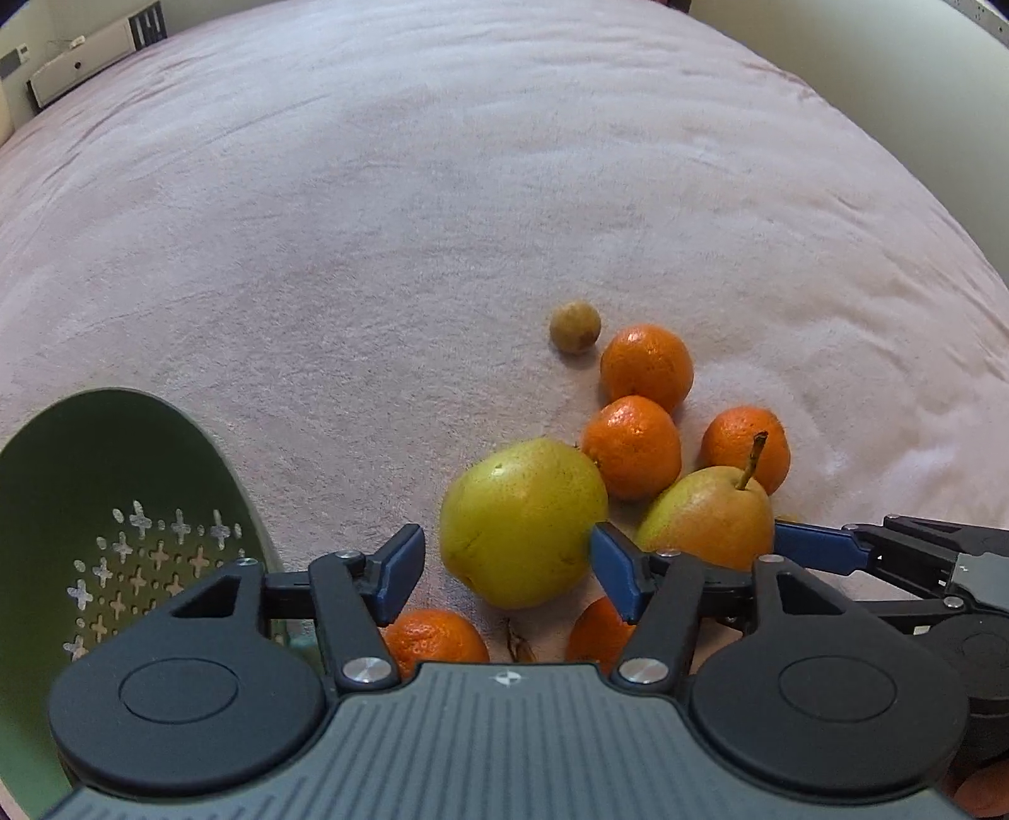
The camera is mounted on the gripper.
**need width of the green pear at (520, 513)
[A] 0.110 meters [B] 0.065 meters**
[B] 0.065 meters

**Need depth of the green pear at (520, 513) from the camera.
[A] 0.156 meters [B] 0.091 meters**
[A] 0.156 meters

